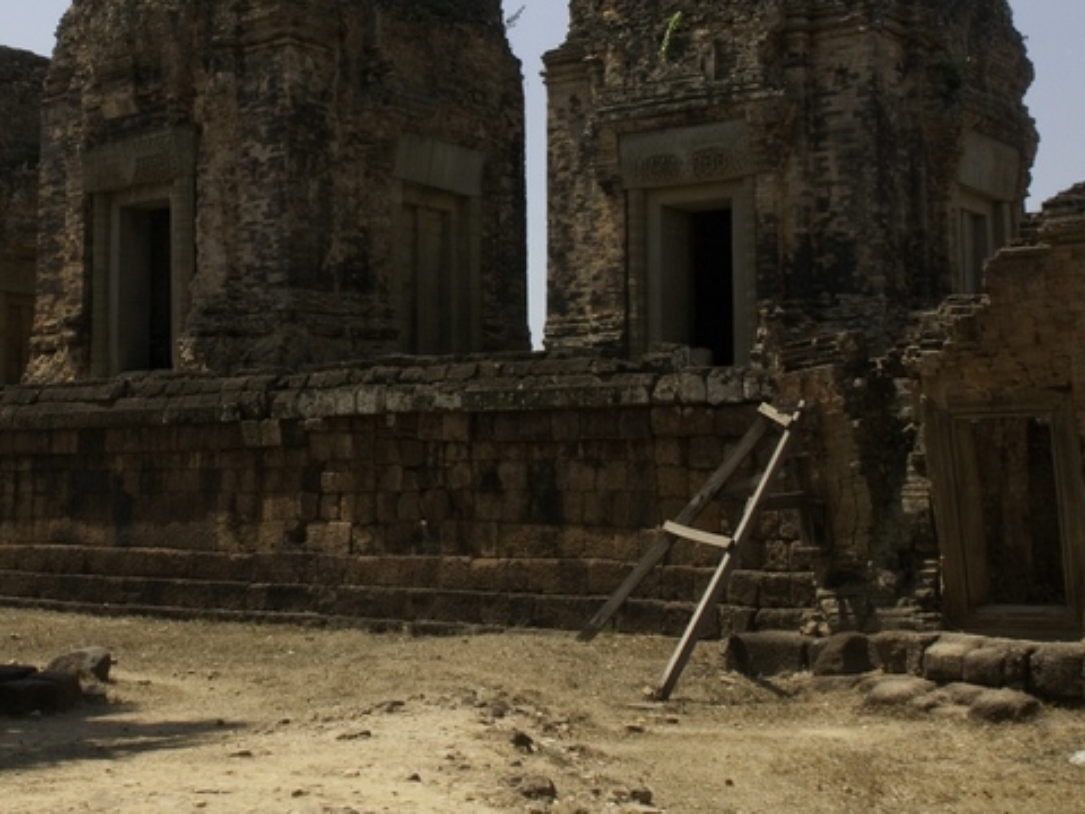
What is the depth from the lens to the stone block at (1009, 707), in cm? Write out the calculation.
Edge pixels: (969, 708), (1041, 705)
Physical size parallel to the image plane ≈ 34.1 cm
Apparent size = √((1041 - 969)² + (708 - 705)²) = 72 px
Focal length ≈ 1900 px
Distance = focal length · physical size / apparent size = 1900 · 34.1 / 72 = 899.9 cm
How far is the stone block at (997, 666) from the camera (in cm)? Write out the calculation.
Edge pixels: (963, 663), (1027, 663)
Physical size parallel to the image plane ≈ 31.7 cm
Apparent size = 1027 - 963 = 64 px
Distance = focal length · physical size / apparent size = 1900 · 31.7 / 64 = 941.1 cm
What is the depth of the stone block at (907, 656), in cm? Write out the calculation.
Edge pixels: (868, 636), (935, 641)
Physical size parallel to the image plane ≈ 36.2 cm
Apparent size = √((935 - 868)² + (641 - 636)²) = 67 px
Distance = focal length · physical size / apparent size = 1900 · 36.2 / 67 = 1026.6 cm
